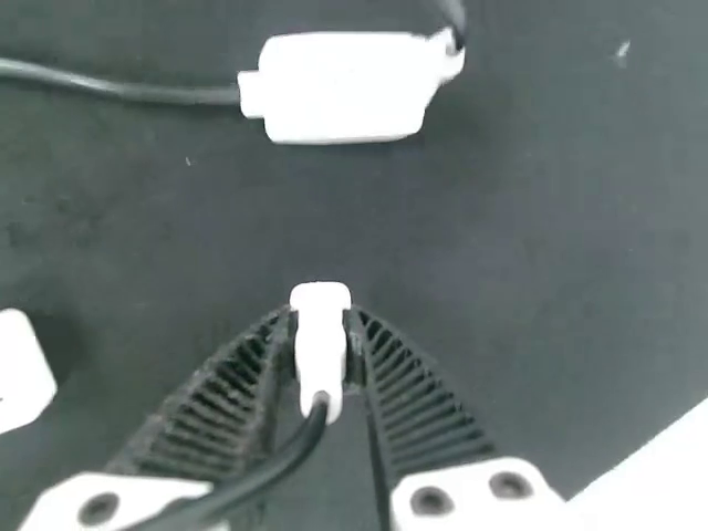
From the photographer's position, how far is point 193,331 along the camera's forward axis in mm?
167

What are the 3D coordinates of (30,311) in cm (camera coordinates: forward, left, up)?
(15.0, 9.4, -1.6)

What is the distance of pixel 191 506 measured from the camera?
0.072m

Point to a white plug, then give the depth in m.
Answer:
(319, 343), 0.119 m

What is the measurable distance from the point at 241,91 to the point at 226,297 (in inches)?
2.62

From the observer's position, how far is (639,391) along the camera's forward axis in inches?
9.72

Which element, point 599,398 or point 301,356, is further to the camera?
point 599,398

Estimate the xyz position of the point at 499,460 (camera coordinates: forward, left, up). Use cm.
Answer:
(8.1, -2.4, -3.2)

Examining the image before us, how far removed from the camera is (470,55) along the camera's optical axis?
193mm

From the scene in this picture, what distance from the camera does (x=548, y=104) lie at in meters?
0.208

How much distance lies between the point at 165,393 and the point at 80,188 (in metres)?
0.070

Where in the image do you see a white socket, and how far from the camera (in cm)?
(345, 89), 15.4 cm

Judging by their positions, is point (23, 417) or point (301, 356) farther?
point (23, 417)

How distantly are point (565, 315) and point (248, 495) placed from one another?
18.5 centimetres

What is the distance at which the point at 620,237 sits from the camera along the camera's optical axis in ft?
0.756

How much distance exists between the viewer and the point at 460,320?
0.675 feet

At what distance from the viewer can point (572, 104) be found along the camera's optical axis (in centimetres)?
21.2

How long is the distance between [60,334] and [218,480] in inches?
3.95

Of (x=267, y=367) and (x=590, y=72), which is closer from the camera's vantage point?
(x=267, y=367)
